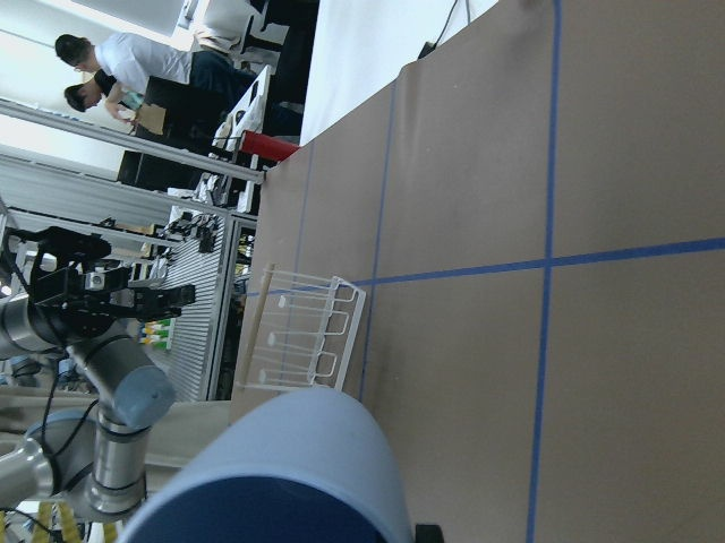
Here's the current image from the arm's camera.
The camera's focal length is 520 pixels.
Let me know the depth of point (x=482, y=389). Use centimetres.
Approximately 63.1 centimetres.

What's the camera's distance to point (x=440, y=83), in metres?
Roughly 0.830 metres.

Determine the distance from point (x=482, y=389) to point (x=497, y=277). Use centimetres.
My estimate is 13.8 centimetres.

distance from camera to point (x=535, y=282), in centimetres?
59.0 centimetres from the camera.

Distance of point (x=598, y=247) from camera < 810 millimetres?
yes

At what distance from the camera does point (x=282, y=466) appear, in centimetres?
About 11.9 centimetres.

